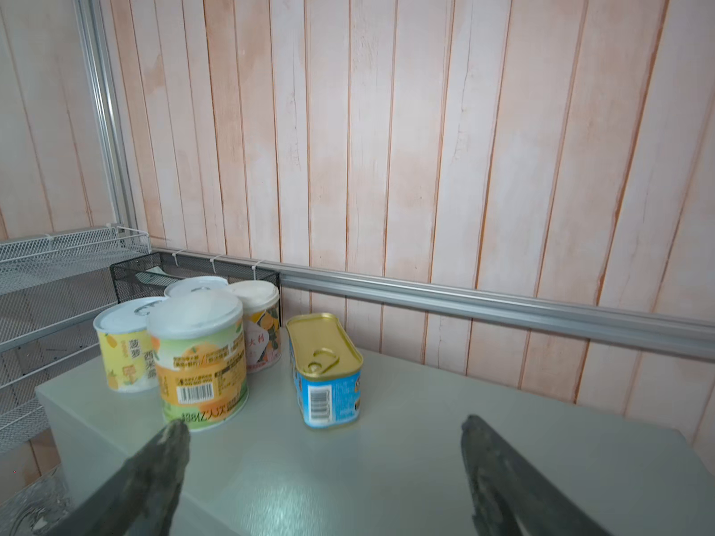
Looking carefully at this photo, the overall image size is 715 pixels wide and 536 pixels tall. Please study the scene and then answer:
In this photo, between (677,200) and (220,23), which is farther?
(220,23)

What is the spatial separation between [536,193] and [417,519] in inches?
15.12

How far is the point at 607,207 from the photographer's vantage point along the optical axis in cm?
40.1

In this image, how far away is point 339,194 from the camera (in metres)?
0.513

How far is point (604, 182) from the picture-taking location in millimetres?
396

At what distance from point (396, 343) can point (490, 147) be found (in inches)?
12.64

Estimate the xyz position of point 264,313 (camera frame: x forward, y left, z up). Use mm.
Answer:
(294, 95, -43)

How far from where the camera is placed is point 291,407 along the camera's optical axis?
260mm

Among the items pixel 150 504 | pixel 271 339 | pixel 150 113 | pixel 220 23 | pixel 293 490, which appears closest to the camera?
pixel 150 504

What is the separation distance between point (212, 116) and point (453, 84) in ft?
1.435

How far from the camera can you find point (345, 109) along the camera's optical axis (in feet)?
1.563

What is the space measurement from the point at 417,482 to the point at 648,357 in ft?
1.265

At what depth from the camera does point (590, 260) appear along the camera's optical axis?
42.0 cm

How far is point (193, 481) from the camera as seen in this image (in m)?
0.194

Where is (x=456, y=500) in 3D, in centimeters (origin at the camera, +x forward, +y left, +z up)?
(20.0, -6.1, -13.7)

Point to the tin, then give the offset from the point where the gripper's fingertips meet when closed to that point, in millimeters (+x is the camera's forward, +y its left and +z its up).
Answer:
[321, 371], offset (136, 16, -26)

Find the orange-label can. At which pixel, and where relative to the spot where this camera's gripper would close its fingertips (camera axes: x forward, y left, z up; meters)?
[201,366], offset (0.124, 0.108, -0.023)

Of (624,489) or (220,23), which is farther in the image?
(220,23)

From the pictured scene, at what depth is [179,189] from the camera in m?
0.619
